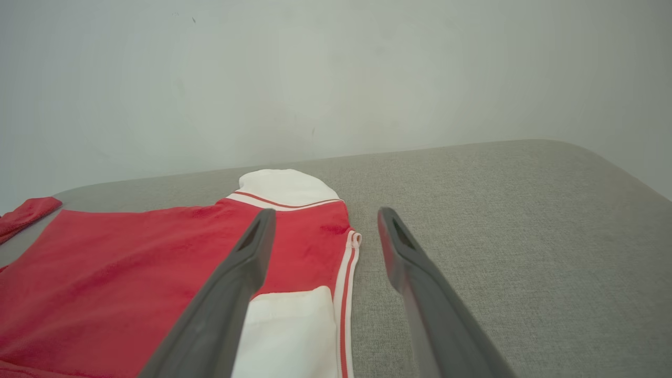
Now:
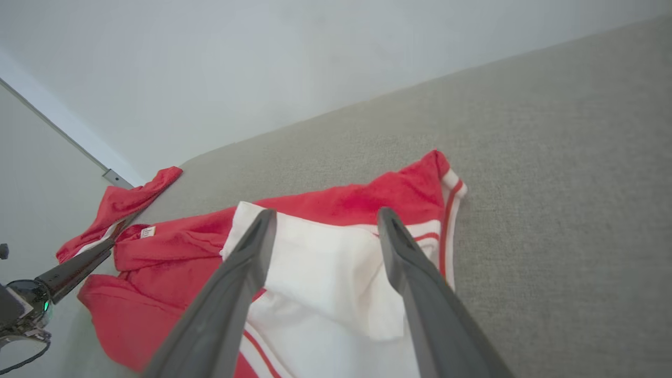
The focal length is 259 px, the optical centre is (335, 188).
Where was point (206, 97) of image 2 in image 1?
[110, 125]
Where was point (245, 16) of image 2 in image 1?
[180, 63]
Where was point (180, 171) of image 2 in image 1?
[59, 203]
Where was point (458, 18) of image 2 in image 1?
[365, 115]
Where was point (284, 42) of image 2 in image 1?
[215, 95]
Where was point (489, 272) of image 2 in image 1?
[373, 320]
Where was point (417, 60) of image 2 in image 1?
[331, 138]
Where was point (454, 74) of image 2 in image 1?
[359, 159]
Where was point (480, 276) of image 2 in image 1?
[366, 323]
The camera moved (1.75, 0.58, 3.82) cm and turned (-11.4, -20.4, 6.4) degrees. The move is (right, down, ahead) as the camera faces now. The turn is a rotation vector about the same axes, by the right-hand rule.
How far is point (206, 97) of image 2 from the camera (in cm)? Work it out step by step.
Match in image 1: (110, 125)
Lens distortion: too large to triangulate
Depth by eye ≈ 65.8 cm
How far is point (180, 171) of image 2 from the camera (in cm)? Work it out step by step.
Match in image 1: (59, 203)
Lens distortion: too large to triangulate
Depth by eye ≈ 51.8 cm
